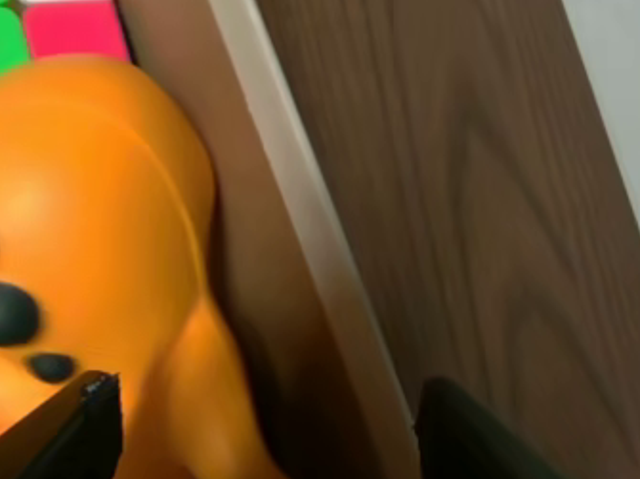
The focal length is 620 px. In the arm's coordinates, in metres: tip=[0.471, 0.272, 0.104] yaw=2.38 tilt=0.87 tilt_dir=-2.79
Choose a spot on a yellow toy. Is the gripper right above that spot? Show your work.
Yellow toy: at (62, 216)
Spot straight below the gripper: (173, 417)
Gap right in the picture ≈ -0.028 m
Gap up in the picture ≈ 0.037 m
Picture right, in the arm's axes = (cos(yaw), sin(yaw)) = (cos(2.38), sin(2.38)) = (-0.724, 0.690)
Picture up, in the arm's axes = (-sin(yaw), cos(yaw)) = (-0.690, -0.724)
Move = gap right · picture right + gap up · picture up = -0.028 · (-0.724, 0.690) + 0.037 · (-0.690, -0.724) = (-0.005, -0.046) m
Goal = tip + move = (0.471, 0.272) + (-0.005, -0.046) = (0.466, 0.226) m
Length of the move = √((-0.005)² + (-0.046)²) = 0.046 m
Lined up (within 0.02 m)? 0.046 ≥ 0.02, so no
